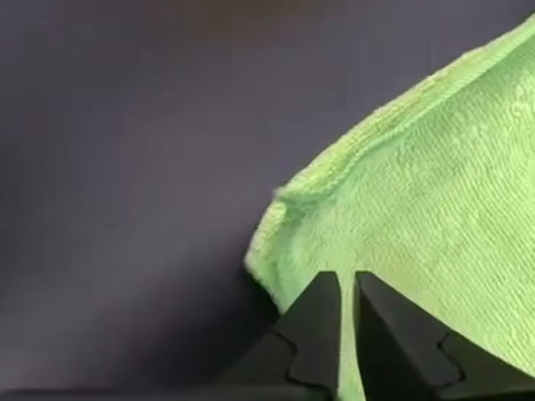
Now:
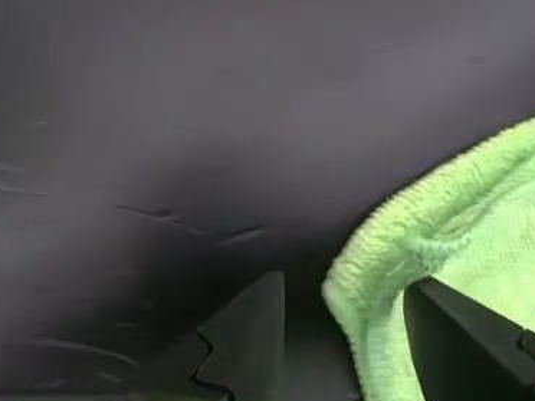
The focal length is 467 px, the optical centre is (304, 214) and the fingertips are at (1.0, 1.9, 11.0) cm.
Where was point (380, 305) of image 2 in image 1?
[283, 255]
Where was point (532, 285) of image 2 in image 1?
[431, 229]
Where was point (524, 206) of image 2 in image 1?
[397, 162]
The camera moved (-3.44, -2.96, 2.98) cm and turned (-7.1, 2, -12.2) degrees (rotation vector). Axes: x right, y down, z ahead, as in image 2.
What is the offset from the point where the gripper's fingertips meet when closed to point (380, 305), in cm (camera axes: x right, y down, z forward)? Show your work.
In image 1: (283, 255)
Lens distortion: small
Without the rotation = (283, 255) rotated by (7.1, -2, 12.2) degrees = (265, 190)
Disparity in x = 265 − 380 = -115 px
Pixels from centre = 265 − 304 = -39 px
Depth = (focal length × move right − pixels from centre × move ahead) ÷ disparity = (467 × (-3.44) − (-39) × 2.98) ÷ (-115) = (-1606.48 − (-116.22)) ÷ (-115) = -1490.26 ÷ (-115) = 13.0 cm
Right of the camera = (x − centre x) × depth ÷ focal length = (380 − 304) × 13.0 ÷ 467 = 2.1 cm
Down from the camera = (y − centre y) × depth ÷ focal length = (305 − 214) × 13.0 ÷ 467 = 2.5 cm
Offset = (right, down, depth) − fingertips = (2.1, 2.5, 13.0) − (1.0, 1.9, 11.0) = (1.1, 0.6, 2.0) cm
Between the fingers? no
